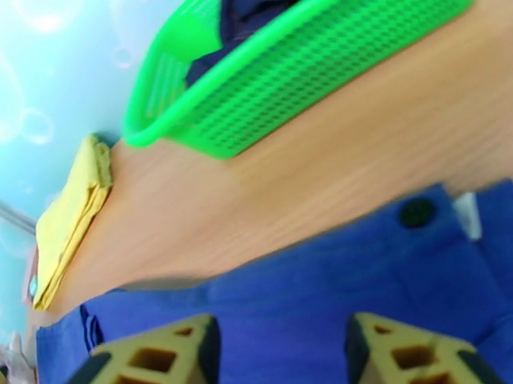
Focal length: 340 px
How far forward along the approach axis does the trousers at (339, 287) sit relative to the gripper's fingertips? Reply in plain English. Along the gripper's pointing direction, the trousers lie ahead of the fingertips by 0.066 metres.
Is it a move to the right to line the TCP up with the dark button? Write 1 for yes and 0 for no. 1
If the gripper moves 0.05 metres in the direction it points, is it still short of the dark button, or not? Write 1 for yes and 0 for no. 1
How far do the fingertips need to slide left or right to match up with the trousers? Reply in plain English. The left/right gap between the gripper fingers and the trousers measures 0.028 metres to the right.
